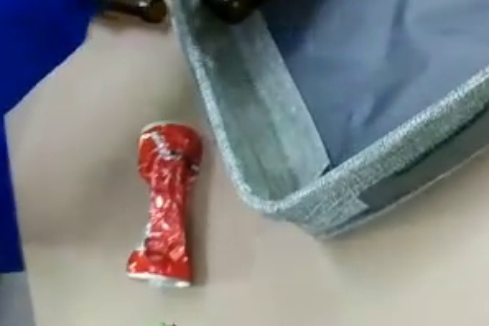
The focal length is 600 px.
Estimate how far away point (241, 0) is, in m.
0.45
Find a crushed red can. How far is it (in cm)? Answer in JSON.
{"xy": [170, 145], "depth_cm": 46.2}
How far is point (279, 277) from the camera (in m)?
0.41
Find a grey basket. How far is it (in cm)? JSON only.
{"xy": [437, 27], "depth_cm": 37.2}
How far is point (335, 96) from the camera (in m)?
0.41
